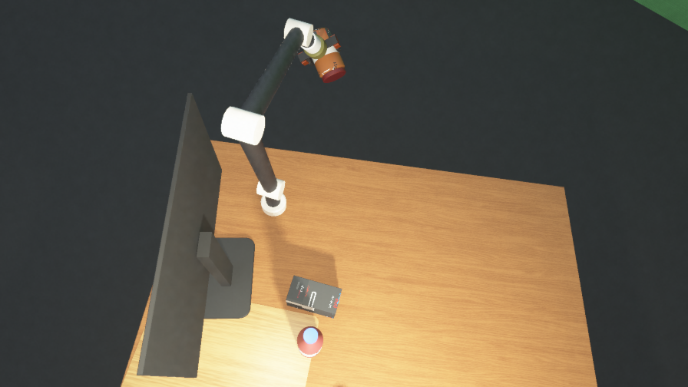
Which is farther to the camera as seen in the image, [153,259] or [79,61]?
[79,61]

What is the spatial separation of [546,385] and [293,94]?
1.700 metres

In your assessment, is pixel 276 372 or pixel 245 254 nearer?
pixel 276 372

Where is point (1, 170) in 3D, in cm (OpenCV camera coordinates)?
(-155.2, -10.3, 177.9)

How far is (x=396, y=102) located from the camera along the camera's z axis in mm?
2152

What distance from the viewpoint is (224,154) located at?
1.234 metres

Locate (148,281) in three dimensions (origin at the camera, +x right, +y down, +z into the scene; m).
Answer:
(-0.811, 0.365, 1.626)

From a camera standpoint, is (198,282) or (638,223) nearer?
(198,282)

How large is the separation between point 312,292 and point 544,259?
0.709 meters

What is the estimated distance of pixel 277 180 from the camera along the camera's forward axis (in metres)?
1.053

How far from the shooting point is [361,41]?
2330 millimetres

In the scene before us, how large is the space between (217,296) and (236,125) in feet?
1.781

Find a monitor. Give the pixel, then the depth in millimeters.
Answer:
(193,261), 788 millimeters

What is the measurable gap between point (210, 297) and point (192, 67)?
60.26 inches

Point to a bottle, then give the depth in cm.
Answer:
(309,340), 80.1 cm

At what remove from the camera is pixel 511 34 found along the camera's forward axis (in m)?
2.471

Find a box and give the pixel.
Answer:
[313,296]

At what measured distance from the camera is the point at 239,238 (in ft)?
3.641

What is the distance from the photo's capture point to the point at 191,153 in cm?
76.9

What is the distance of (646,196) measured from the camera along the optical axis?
2029 millimetres
